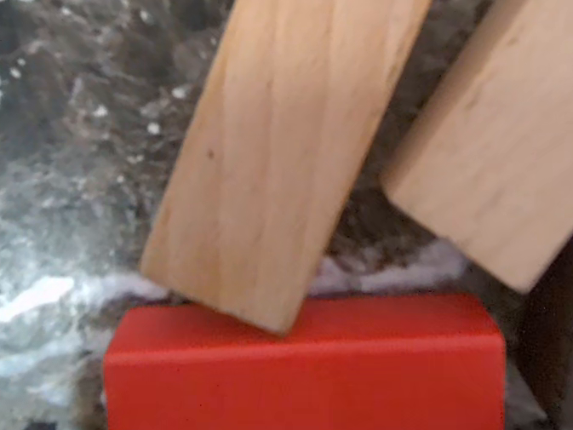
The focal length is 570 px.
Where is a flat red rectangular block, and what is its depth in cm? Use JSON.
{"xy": [306, 415], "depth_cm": 8.6}
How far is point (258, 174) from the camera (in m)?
0.081
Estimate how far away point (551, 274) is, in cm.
9.2
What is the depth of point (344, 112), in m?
0.079
